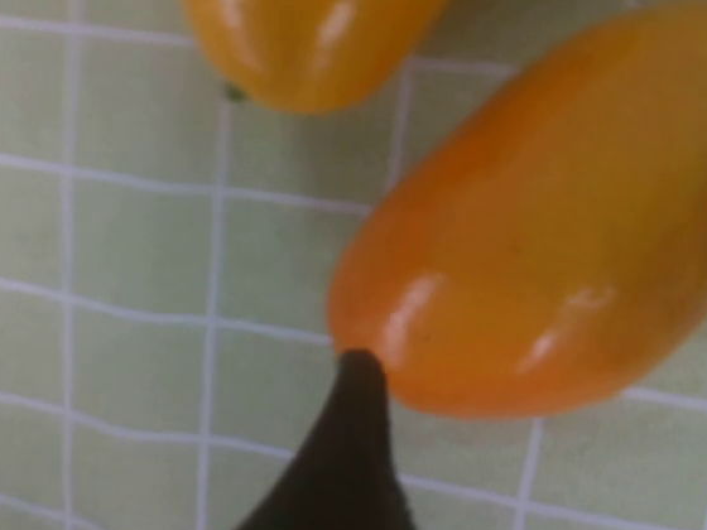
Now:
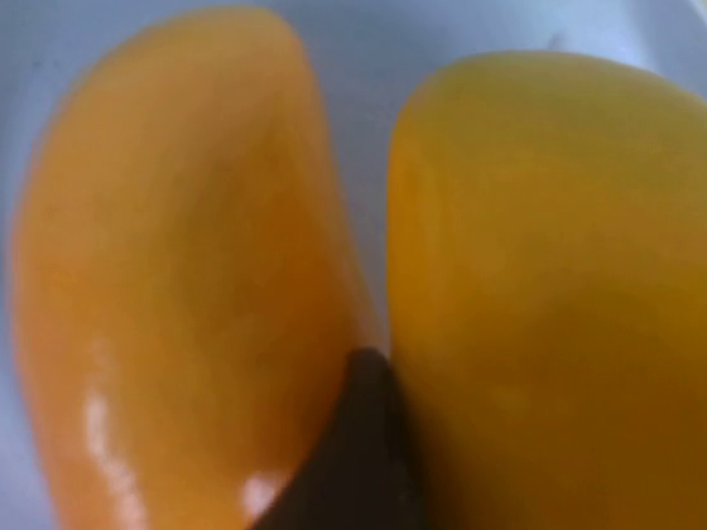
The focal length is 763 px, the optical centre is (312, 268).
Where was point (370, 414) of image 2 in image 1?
on the gripper
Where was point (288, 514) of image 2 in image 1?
on the gripper
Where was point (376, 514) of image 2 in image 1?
on the gripper
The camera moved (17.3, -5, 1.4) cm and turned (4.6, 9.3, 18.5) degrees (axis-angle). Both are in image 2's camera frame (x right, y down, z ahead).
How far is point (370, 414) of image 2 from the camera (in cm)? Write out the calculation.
Match in image 1: it moves with the camera, so can't triangulate
Depth by eye ≈ 9.5 cm
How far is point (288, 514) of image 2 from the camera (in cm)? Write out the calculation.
Match in image 1: it moves with the camera, so can't triangulate
Depth by eye ≈ 6.9 cm
